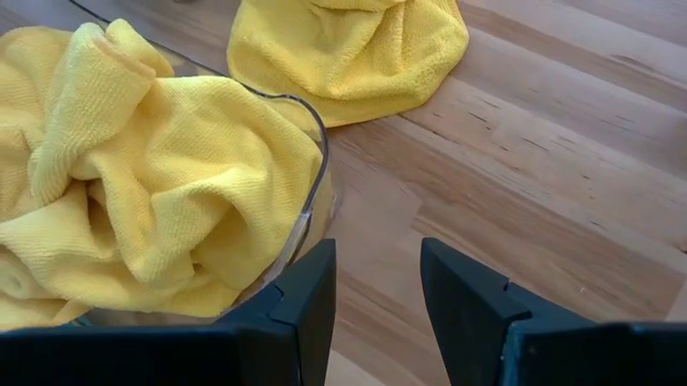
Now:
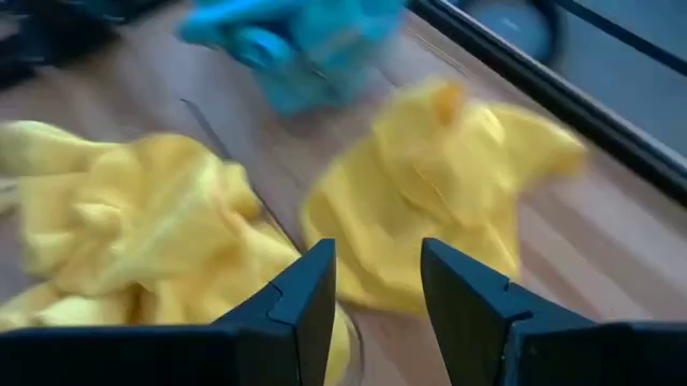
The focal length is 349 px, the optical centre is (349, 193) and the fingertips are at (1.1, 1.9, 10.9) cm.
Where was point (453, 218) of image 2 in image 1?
[386, 2]
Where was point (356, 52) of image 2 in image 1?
out of view
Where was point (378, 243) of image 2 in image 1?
[316, 66]
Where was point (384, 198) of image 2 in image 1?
[305, 18]
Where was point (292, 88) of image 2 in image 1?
out of view
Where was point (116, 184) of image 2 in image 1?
[3, 103]
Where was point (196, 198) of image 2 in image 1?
[78, 50]
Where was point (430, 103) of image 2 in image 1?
out of view
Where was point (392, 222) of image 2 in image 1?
[323, 39]
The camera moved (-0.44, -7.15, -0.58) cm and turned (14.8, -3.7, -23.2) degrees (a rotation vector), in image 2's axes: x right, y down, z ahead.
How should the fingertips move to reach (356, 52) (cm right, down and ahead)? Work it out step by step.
In image 1: out of view, so can't triangulate
Depth by eye ≈ 31.8 cm
Right of the camera ≈ 0.7 cm
Down from the camera ≈ -13.0 cm
Offset = (right, down, depth) - fingertips = (0.7, -13.0, 31.8) - (1.1, 1.9, 10.9) = (-0.4, -14.9, 20.9) cm
Would closing now pinch that exact spot? no
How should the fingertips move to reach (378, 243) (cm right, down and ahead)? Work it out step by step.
In image 1: (316, 66)
Lens distortion: small
With the camera's turn undone = (316, 66) rotated by (-14.8, 3.7, 23.2) degrees = (372, 161)
Parallax in y = 161 - 243 = -82 px
Pixels from centre = 161 - 193 = -32 px
Depth = (focal length · move down - pixels from centre · move ahead) / parallax = (349 · (-7.15) - (-32) · (-0.58)) / (-82) = (-2495.35 - 18.56) / (-82) = -2513.91 / (-82) = 30.7 cm
Right of the camera = (x - centre x) · depth / focal length = (378 - 349) · 30.7 / 349 = 2.6 cm
Down from the camera = (y - centre y) · depth / focal length = (243 - 193) · 30.7 / 349 = 4.4 cm
Offset = (right, down, depth) - fingertips = (2.6, 4.4, 30.7) - (1.1, 1.9, 10.9) = (1.5, 2.5, 19.8) cm
Would closing now pinch that exact spot? no
